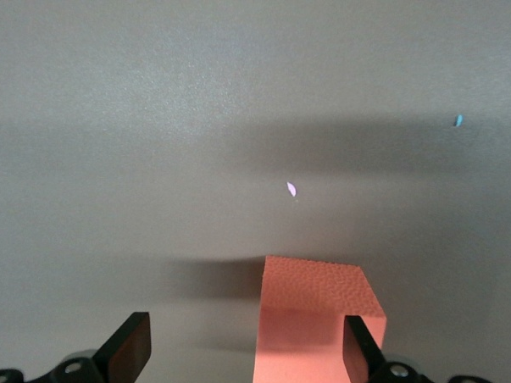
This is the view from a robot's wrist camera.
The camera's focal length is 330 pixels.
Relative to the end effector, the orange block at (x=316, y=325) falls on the right.
